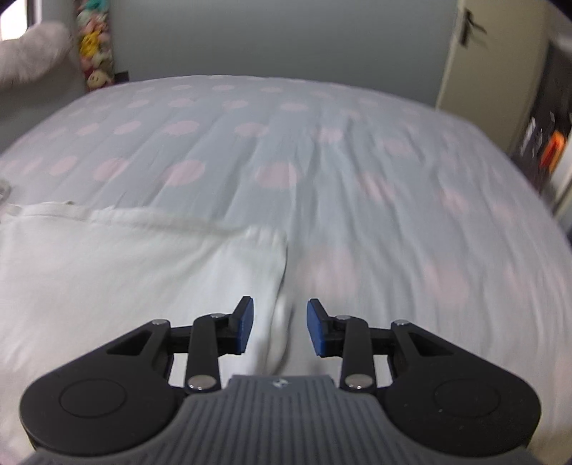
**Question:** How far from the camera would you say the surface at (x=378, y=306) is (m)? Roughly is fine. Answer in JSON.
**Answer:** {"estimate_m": 0.23}

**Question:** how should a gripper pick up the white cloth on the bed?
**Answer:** pinch a raised fold or edge gently and lift slowly so it doesn't snag or drag the bedding.

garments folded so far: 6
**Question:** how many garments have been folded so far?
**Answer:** 6 garments have been folded so far.

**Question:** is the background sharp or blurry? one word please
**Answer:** blurry

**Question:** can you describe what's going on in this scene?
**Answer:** a gripper with two black fingers is facing a bed covered in a pale sheet with faint pinkish dots. a white piece of fabric lies on the left side of the bed. behind it there's a plain wall, with what looks like a door at the upper right.

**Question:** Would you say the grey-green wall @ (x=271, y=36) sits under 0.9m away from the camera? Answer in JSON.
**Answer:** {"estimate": false}

